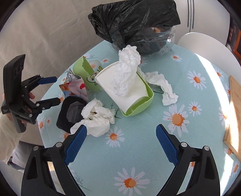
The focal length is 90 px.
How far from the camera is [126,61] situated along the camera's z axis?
14.9cm

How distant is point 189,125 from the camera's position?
14.3 centimetres

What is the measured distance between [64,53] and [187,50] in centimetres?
65.9

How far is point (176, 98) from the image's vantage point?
169mm

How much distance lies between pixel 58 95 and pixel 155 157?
0.341 m

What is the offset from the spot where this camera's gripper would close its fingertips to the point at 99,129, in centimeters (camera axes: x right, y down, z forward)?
(-3.9, 1.6, 2.8)

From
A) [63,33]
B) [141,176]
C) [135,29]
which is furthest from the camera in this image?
[63,33]

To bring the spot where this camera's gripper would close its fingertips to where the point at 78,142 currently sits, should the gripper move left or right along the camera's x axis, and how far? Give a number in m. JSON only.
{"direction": "left", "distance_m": 0.046}

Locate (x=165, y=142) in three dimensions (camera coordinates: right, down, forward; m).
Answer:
(0.048, 0.043, 0.082)

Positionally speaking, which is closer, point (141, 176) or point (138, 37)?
point (141, 176)

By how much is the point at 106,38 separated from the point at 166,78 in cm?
19.1

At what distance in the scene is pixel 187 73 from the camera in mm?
199

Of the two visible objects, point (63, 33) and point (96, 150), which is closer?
point (96, 150)

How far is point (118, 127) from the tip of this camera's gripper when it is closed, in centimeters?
5.6

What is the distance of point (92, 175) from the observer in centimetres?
14.0

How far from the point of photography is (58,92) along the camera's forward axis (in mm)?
293

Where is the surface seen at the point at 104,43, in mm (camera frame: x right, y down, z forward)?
(-74, -270, 382)

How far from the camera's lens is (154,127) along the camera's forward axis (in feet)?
0.539

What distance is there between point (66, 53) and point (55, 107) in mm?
406

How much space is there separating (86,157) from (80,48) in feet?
2.070

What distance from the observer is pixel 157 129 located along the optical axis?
0.344 ft

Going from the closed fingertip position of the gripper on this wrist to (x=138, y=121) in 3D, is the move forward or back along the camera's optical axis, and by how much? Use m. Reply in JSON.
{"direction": "forward", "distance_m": 0.049}

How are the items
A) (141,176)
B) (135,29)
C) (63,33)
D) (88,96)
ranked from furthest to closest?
(63,33)
(88,96)
(135,29)
(141,176)

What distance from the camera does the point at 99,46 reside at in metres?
0.380

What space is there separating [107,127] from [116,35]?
201 mm

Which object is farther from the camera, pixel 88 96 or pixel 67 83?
pixel 88 96

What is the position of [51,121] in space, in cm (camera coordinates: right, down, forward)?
(-22.1, 6.9, 23.5)
